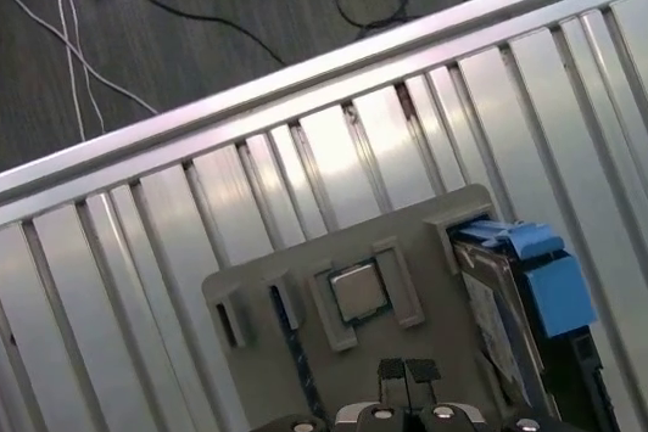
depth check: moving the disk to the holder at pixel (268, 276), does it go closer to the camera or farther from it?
farther
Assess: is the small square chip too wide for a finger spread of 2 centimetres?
Yep.
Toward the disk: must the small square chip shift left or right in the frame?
right
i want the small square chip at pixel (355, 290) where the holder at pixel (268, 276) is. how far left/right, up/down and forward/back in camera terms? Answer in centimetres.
5.7 left, 0.9 up, 0.1 back
